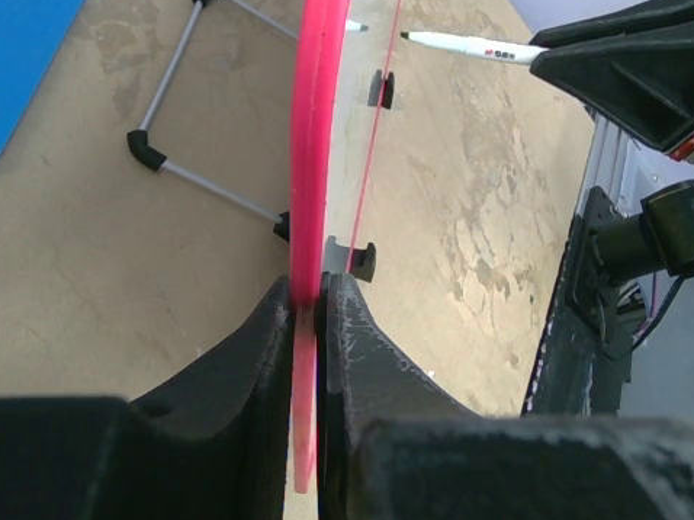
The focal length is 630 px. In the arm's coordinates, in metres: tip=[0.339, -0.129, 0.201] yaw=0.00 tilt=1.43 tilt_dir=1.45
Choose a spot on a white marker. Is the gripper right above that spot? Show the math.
White marker: pixel (507, 53)
Spot straight below the gripper: (59, 414)
Gap right in the picture ≈ 0.126 m
Gap up in the picture ≈ 0.163 m
Picture right, in the arm's axes = (cos(yaw), sin(yaw)) = (cos(0.00), sin(0.00)) = (1.000, 0.000)
Picture up, in the arm's axes = (-sin(yaw), cos(yaw)) = (0.000, 1.000)
Move = gap right · picture right + gap up · picture up = 0.126 · (1.000, 0.000) + 0.163 · (0.000, 1.000) = (0.126, 0.163) m
Goal = tip + move = (0.339, -0.129) + (0.126, 0.163) = (0.465, 0.034) m
Length of the move = √(0.126² + 0.163²) = 0.206 m
Lined up (within 0.02 m)? 0.206 ≥ 0.02, so no
